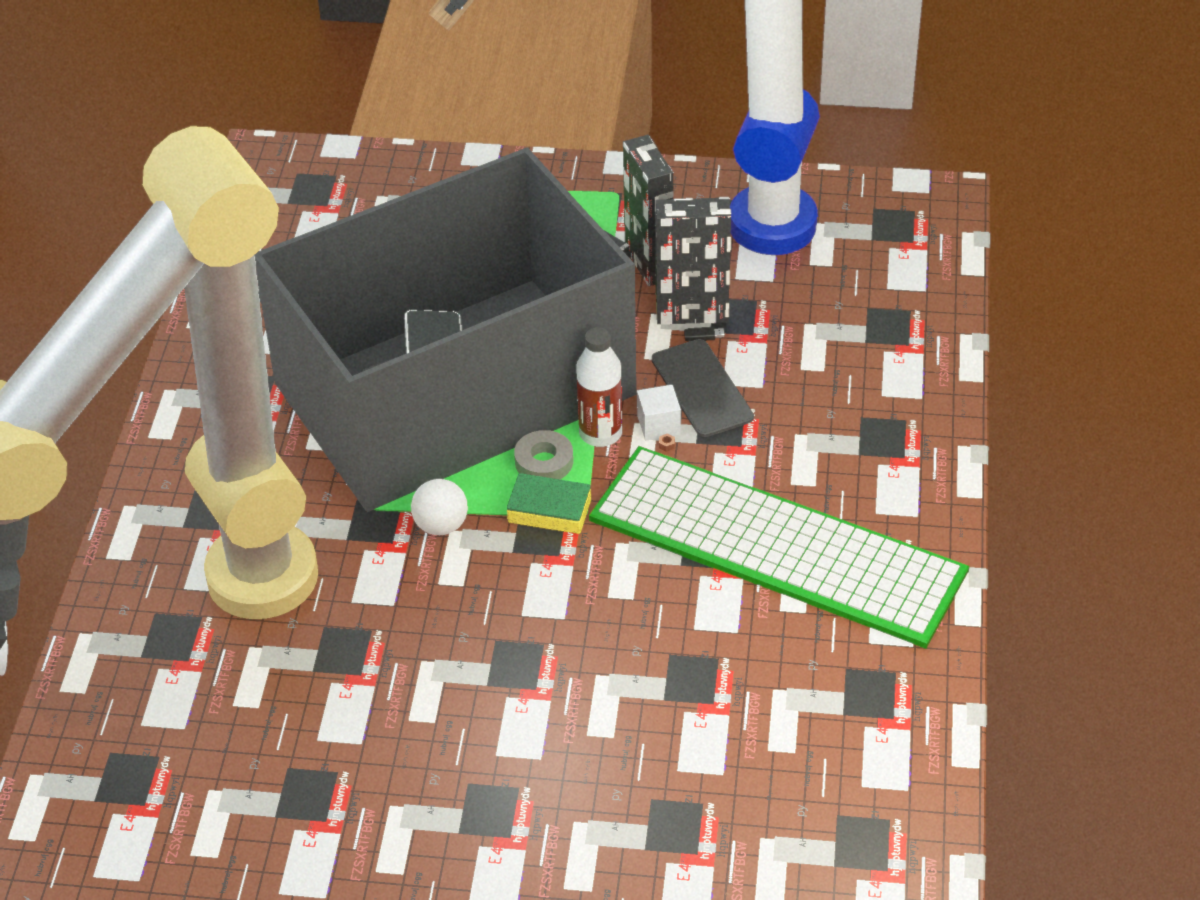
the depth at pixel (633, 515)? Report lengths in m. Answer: 2.80 m
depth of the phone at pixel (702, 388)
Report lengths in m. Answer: 2.96 m
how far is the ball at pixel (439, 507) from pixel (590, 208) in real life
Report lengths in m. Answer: 0.63 m
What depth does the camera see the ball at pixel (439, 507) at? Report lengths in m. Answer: 2.76 m
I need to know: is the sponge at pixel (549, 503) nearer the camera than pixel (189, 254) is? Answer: No
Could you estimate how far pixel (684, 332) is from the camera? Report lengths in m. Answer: 3.03 m
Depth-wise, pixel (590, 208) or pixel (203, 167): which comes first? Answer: Pixel (203, 167)
